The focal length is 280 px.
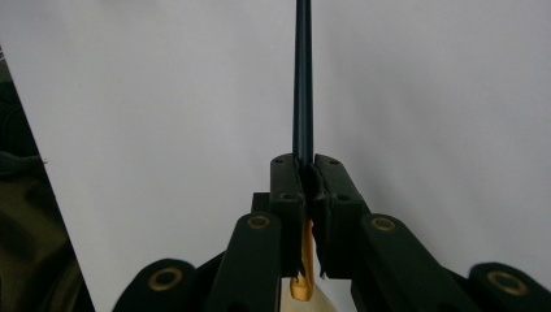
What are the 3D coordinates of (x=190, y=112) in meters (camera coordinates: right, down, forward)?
(-0.054, -0.029, 0.182)

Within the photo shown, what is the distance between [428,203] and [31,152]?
0.339 metres

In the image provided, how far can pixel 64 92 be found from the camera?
199 millimetres

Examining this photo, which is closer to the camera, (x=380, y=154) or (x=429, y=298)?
(x=429, y=298)

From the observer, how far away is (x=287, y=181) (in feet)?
0.272

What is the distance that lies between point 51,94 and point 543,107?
0.310 m

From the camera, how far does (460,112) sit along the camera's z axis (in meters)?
0.158

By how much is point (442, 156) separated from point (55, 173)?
243mm

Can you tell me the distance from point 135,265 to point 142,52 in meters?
0.141

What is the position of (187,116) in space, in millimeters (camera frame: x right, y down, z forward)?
(-56, -26, 182)

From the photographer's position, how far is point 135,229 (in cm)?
17.4

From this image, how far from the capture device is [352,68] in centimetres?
17.2

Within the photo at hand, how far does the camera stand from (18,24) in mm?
214

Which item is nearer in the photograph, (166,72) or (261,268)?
(261,268)

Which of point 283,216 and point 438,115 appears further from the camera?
point 438,115

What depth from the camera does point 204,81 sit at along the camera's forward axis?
0.185m

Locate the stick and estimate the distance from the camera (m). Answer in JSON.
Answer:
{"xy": [302, 78], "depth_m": 0.097}

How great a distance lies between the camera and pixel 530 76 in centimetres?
15.7
